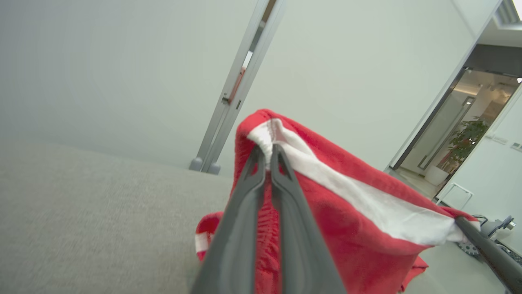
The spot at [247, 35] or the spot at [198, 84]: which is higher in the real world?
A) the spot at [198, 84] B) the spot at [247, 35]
B) the spot at [247, 35]
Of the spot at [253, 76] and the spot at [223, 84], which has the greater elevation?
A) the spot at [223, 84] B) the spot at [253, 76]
B) the spot at [253, 76]
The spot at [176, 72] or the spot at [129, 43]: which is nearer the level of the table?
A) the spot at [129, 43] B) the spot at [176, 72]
B) the spot at [176, 72]
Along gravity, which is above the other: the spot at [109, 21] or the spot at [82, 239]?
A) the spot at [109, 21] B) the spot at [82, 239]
A) the spot at [109, 21]
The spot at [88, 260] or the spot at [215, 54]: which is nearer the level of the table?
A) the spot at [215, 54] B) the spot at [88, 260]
B) the spot at [88, 260]
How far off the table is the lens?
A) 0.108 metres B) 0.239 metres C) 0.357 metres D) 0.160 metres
B) 0.239 metres
